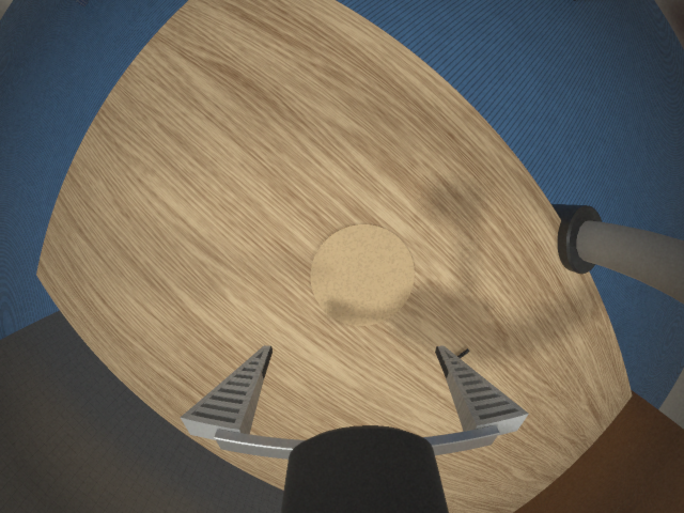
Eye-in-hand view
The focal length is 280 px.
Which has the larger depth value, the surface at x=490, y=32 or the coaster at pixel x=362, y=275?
the surface at x=490, y=32
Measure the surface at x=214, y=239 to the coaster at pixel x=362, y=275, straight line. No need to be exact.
15 centimeters
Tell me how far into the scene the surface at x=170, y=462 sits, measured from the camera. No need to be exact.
35 centimeters
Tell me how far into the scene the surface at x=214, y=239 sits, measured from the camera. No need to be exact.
26 centimeters
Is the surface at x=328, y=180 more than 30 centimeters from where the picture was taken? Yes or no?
no
